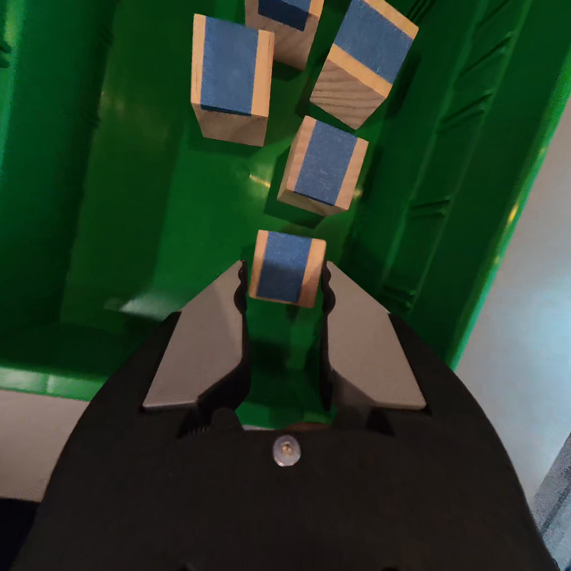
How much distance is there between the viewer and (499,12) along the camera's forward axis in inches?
4.35

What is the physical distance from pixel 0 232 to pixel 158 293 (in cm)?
7.9

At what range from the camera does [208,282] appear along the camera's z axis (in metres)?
0.174

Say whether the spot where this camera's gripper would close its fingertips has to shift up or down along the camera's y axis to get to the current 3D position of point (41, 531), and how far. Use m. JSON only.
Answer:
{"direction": "down", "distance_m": 0.058}

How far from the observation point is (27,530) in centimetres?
23.0

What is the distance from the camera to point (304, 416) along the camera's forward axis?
0.150m

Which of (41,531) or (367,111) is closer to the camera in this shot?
(41,531)

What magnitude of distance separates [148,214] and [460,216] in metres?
0.178

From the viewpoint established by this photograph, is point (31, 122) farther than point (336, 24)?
No

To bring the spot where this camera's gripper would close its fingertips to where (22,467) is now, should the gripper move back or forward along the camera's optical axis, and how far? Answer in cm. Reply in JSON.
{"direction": "forward", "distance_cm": 2.5}

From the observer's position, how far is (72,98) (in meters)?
0.128

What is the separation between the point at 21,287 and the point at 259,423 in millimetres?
152

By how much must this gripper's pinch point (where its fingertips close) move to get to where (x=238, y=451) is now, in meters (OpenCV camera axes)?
(-0.009, 0.049, -0.103)

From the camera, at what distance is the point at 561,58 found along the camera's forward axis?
0.275 feet

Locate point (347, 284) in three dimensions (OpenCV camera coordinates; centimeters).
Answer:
(2.9, 0.0, 11.1)

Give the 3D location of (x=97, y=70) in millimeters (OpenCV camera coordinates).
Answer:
(-108, -123, 138)

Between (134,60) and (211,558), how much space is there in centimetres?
22.2

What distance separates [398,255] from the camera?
0.136m

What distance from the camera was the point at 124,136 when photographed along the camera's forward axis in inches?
5.92

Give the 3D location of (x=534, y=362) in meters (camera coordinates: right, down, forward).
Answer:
(0.246, 0.075, 0.236)

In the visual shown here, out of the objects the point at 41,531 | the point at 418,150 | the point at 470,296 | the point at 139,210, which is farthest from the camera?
the point at 139,210

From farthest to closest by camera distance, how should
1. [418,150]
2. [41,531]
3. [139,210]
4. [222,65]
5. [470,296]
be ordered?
[139,210], [418,150], [222,65], [470,296], [41,531]

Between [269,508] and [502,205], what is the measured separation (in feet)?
0.395

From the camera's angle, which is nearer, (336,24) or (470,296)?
(470,296)

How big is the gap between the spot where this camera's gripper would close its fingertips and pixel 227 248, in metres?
0.047

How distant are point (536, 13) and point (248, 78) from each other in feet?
0.397

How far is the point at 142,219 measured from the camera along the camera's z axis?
160 millimetres
